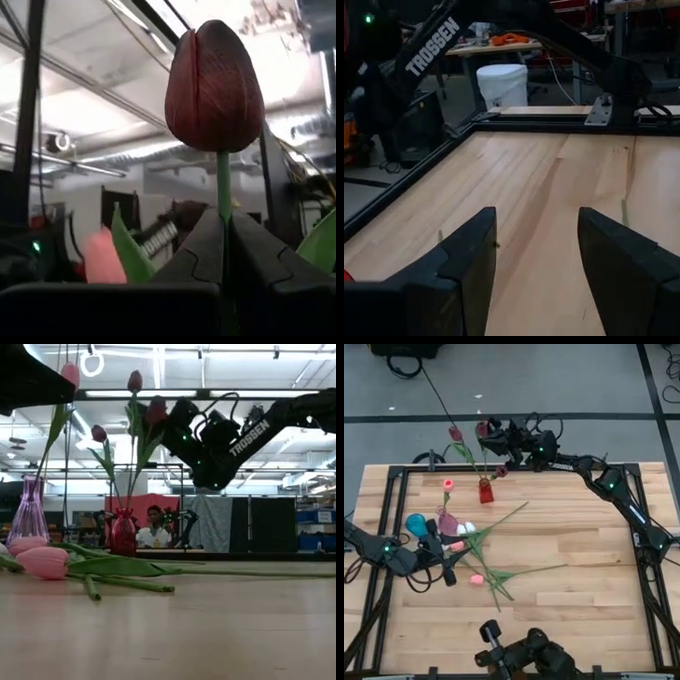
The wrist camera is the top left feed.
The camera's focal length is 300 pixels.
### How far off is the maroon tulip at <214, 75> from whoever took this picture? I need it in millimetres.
101 mm

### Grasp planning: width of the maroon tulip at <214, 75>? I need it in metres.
0.033 m

